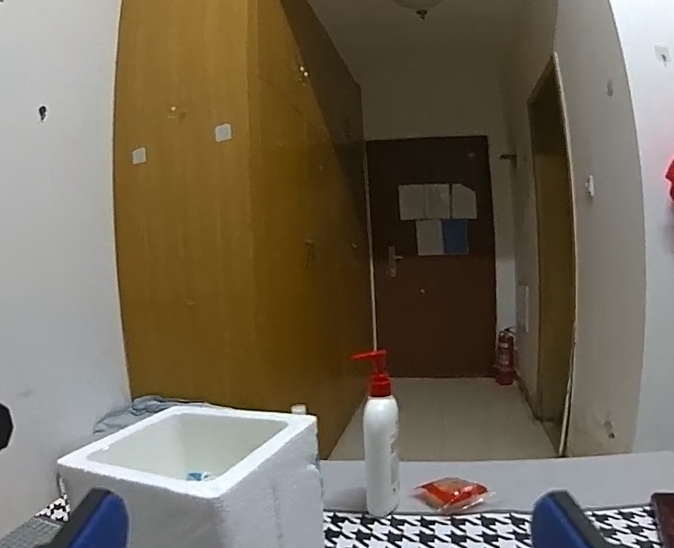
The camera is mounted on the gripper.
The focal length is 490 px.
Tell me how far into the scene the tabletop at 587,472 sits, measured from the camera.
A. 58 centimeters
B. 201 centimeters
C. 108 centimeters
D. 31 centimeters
A.
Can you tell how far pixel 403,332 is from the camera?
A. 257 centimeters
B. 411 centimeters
B.
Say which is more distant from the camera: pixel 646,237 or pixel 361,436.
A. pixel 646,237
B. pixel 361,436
B.
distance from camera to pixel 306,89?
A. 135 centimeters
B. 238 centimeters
B.
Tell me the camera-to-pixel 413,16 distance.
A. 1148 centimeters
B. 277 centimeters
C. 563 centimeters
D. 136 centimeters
B.
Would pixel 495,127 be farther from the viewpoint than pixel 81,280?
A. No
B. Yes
B.
